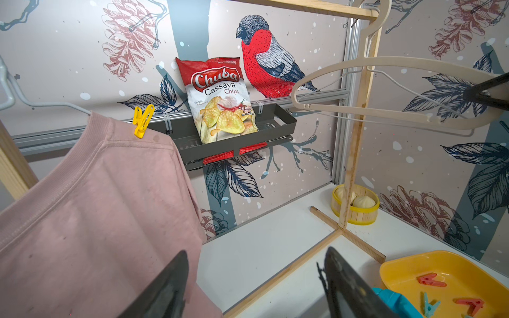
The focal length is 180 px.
Would a gripper entering from the right border of the photo reach the pale pink t-shirt @ (98, 228) sooner than one entering from the left border? -> no
Relative to the gripper in the camera image, which side does the yellow clothespin @ (140, 119) leave unoccupied, left or right? -> right
